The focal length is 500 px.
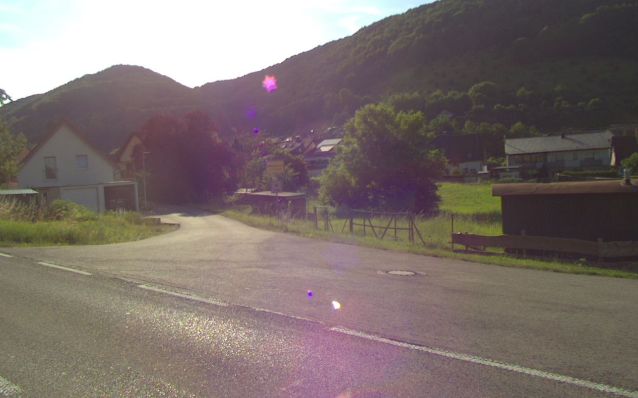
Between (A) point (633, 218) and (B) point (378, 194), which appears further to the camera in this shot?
(B) point (378, 194)

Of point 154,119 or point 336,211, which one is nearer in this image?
point 336,211

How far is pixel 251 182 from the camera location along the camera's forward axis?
57.7m

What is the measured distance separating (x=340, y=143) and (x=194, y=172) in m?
15.9

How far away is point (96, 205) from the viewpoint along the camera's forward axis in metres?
36.8

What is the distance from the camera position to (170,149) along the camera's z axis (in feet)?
164

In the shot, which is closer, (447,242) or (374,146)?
(447,242)

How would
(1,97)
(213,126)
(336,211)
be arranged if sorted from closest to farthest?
(1,97) → (336,211) → (213,126)

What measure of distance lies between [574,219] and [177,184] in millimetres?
45603

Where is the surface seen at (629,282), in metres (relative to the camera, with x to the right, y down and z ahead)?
(5.34, 1.39, 9.41)

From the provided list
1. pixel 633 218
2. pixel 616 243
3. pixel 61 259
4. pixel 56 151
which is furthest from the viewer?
pixel 56 151

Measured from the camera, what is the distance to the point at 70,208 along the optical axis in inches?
1174

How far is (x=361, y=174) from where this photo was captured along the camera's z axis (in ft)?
125

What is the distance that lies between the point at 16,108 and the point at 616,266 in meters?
32.4

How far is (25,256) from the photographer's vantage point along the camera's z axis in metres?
9.45

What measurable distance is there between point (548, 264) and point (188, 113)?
1782 inches

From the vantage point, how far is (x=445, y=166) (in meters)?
40.5

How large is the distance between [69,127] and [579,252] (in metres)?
43.3

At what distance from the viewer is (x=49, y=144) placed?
1706 inches

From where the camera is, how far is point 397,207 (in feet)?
128

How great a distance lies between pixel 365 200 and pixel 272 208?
966 cm

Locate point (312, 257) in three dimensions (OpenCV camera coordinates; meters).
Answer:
(-0.17, 1.26, 11.36)

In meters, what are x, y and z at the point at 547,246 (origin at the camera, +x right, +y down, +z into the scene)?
(5.56, 1.12, 13.07)
